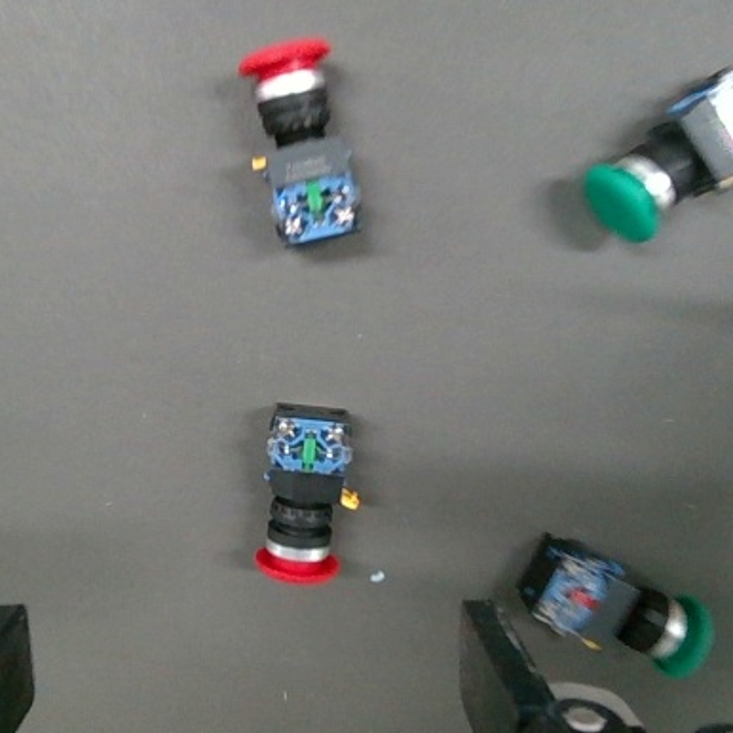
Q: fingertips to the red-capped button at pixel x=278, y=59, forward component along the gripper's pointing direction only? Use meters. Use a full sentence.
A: The axial distance from the jaws to the red-capped button at pixel x=278, y=59 is 0.138 meters.
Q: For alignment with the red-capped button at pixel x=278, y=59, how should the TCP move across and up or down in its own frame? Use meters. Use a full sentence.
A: The sideways and vertical offset from the gripper's axis to the red-capped button at pixel x=278, y=59 is 0.004 meters right and 0.173 meters up.
